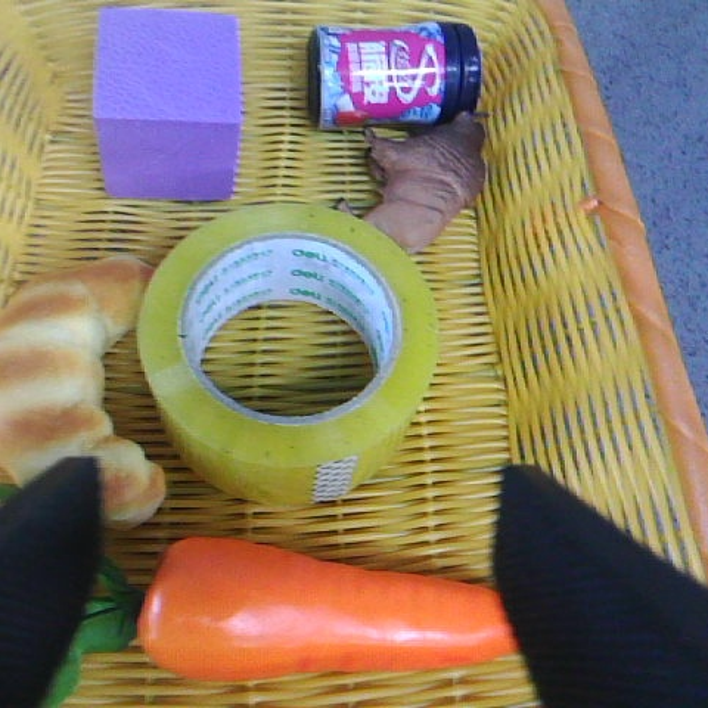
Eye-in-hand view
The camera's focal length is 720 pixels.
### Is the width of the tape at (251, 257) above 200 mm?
No.

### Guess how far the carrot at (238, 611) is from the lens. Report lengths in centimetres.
23.0 cm.

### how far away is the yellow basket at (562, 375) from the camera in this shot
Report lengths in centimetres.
29.0 cm.

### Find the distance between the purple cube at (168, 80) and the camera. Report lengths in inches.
12.0 in.

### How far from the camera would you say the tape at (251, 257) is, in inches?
11.5 in.

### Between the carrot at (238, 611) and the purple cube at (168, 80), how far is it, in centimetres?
21.1 cm.

